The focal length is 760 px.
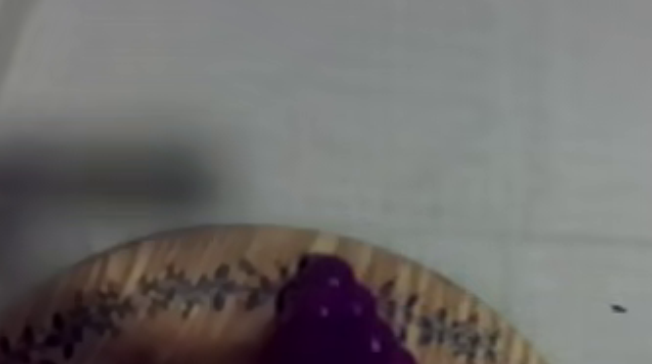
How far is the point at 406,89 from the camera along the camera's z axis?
39.3 centimetres

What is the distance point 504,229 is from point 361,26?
0.130 meters

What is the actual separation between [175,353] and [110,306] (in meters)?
0.037

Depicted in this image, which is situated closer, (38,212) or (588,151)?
(38,212)

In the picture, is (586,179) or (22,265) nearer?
(22,265)

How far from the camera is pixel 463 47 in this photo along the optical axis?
0.405m

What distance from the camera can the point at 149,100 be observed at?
0.365 m

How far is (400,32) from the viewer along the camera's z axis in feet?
1.316

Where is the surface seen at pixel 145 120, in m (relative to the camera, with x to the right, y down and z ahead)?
(-0.088, -0.031, 0.362)

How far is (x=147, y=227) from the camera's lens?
13.74 inches

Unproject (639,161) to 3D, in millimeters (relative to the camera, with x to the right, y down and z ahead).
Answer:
(174, -14, 398)

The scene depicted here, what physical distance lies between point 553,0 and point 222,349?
27.0cm

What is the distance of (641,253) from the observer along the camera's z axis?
381 mm

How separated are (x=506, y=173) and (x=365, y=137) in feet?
0.248

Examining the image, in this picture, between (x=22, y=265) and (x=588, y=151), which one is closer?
(x=22, y=265)

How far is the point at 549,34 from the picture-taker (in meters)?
0.415

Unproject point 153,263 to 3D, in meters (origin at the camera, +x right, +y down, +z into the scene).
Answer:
(-0.080, 0.037, 0.343)

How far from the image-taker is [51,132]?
0.351m

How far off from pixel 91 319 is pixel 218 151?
0.330 feet

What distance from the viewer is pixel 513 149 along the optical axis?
0.391m

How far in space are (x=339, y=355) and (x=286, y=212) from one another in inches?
2.95
